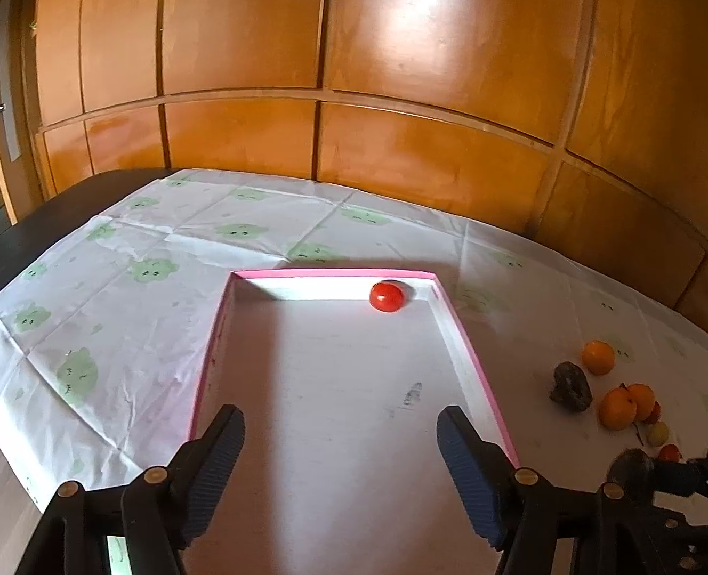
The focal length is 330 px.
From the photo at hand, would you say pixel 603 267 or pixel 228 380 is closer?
pixel 228 380

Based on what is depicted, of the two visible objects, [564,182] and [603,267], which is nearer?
[564,182]

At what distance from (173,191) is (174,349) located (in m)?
0.374

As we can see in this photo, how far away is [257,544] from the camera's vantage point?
128 millimetres

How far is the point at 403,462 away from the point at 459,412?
100mm

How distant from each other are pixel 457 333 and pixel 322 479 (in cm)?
14.7

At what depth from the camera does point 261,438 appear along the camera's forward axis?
18.1cm

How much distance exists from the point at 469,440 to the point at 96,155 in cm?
105.5

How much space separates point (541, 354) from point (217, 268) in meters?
0.337

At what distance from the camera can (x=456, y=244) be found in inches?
16.19

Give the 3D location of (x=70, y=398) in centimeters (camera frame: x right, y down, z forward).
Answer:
(-22.2, 8.0, 17.2)

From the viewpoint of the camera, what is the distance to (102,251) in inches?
13.15

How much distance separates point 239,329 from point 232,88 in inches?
19.12

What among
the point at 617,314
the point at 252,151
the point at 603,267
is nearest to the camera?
the point at 617,314

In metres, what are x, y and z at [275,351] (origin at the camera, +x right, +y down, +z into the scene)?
(-0.059, 0.048, 0.238)

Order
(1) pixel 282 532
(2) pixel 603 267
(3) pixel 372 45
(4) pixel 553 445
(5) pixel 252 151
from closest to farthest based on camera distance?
1. (1) pixel 282 532
2. (4) pixel 553 445
3. (3) pixel 372 45
4. (2) pixel 603 267
5. (5) pixel 252 151

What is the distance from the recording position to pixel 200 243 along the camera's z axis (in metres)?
0.355

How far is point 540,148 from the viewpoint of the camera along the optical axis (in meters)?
0.402

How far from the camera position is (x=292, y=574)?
11.7 centimetres

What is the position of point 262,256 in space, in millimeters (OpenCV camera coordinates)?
(-97, -34, 338)

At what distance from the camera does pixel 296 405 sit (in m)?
0.204

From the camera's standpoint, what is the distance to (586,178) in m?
0.394
